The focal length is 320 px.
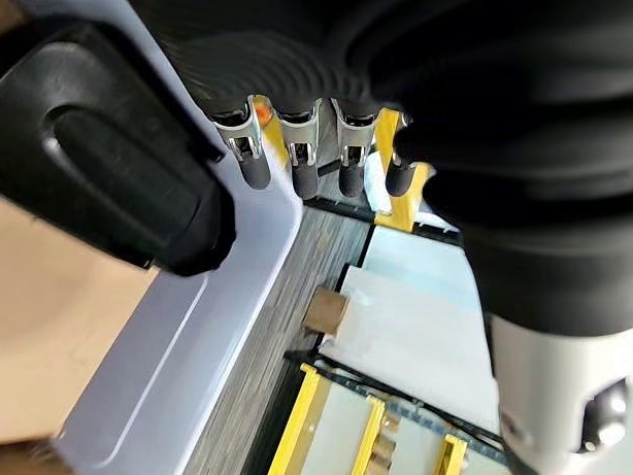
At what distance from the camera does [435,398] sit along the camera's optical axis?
1.25 meters

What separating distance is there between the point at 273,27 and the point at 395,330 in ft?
4.58

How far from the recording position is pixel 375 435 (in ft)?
3.99

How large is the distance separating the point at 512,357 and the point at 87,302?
0.30 metres

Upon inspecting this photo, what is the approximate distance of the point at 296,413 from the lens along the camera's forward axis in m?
1.22

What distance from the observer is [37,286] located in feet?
0.75

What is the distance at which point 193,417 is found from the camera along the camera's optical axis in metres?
0.33

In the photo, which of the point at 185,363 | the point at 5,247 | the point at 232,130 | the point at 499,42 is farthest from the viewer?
the point at 185,363

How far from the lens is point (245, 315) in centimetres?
36.5

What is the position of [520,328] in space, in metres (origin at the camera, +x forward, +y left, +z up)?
(0.061, -0.039, -0.018)

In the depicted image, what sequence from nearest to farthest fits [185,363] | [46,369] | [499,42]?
1. [499,42]
2. [46,369]
3. [185,363]

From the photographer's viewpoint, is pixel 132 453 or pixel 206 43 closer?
pixel 206 43

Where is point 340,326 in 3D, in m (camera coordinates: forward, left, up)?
(1.381, -0.106, -0.388)

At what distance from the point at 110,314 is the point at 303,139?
0.833 feet

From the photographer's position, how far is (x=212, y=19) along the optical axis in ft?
0.21

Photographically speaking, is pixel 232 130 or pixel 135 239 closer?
pixel 232 130

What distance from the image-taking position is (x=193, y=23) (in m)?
0.07

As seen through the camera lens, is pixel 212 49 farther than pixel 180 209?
No

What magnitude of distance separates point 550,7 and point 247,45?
0.174 ft

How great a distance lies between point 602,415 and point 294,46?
0.306 ft

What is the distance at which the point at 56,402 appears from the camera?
0.26m

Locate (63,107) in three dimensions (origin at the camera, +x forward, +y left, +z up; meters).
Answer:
(0.199, 0.150, 0.076)
